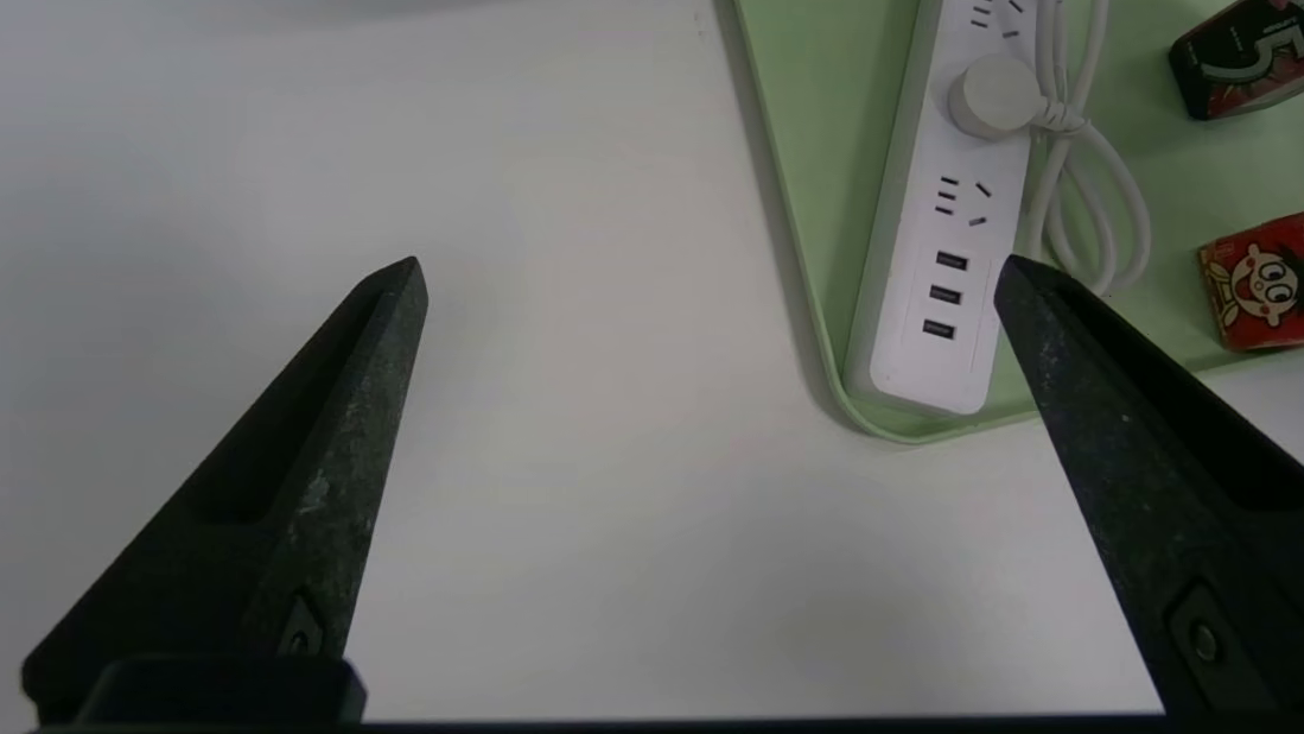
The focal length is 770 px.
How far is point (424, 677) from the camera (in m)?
0.29
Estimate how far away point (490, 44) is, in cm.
33.5
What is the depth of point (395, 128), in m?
0.33
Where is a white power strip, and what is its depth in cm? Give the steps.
Location: (952, 185)
Opposite edges: (895, 129), (1029, 154)
Apparent size = √((1029 - 895)² + (154 - 129)²) = 136 px
True size ≈ 5.4 cm
Depth = focal length × true size / apparent size = 770 × 5.4 / 136 = 30.6 cm
